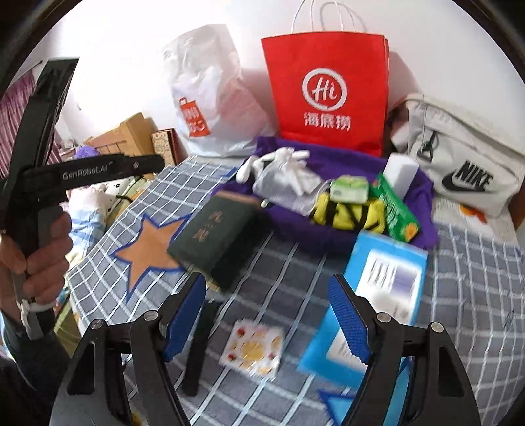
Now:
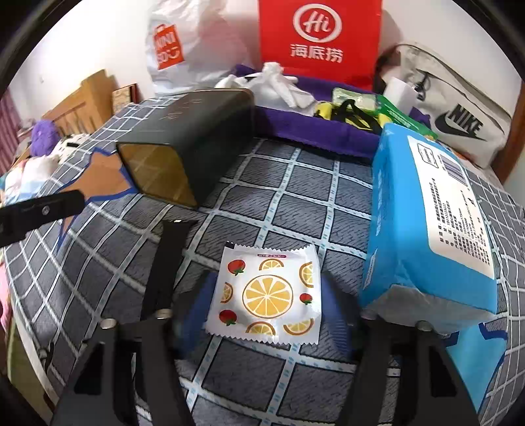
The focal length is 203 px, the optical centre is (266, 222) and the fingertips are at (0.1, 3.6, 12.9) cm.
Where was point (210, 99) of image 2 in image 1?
[227, 217]
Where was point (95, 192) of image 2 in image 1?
[151, 262]
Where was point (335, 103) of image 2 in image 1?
[331, 198]
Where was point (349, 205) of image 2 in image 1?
[321, 295]
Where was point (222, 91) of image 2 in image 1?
[237, 202]
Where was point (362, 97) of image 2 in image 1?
[355, 189]
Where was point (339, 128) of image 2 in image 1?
[325, 234]
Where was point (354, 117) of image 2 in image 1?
[341, 217]
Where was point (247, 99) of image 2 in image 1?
[255, 210]
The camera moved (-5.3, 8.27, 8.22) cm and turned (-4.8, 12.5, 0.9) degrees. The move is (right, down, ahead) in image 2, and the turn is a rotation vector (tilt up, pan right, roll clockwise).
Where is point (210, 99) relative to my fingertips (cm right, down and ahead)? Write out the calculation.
Same point in image 1: (227, 217)
Lens distortion: too large to triangulate
Depth ≈ 15.3 cm
Right of the camera ≈ -5.0 cm
Down from the camera ≈ -11.2 cm
From the fingertips = (right, down, depth) − fingertips = (-5.0, -11.2, 15.3) − (0.1, 3.6, 12.9) = (-5.1, -14.8, 2.4) cm
If I closed now, would that point be between the fingertips? no
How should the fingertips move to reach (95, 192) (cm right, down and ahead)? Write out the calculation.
Same point in image 1: (151, 262)
Lens distortion: too large to triangulate
Depth ≈ 17.1 cm
Right of the camera ≈ -20.0 cm
Down from the camera ≈ -3.6 cm
From the fingertips = (right, down, depth) − fingertips = (-20.0, -3.6, 17.1) − (0.1, 3.6, 12.9) = (-20.1, -7.2, 4.2) cm
If I closed now, would that point be between the fingertips? no
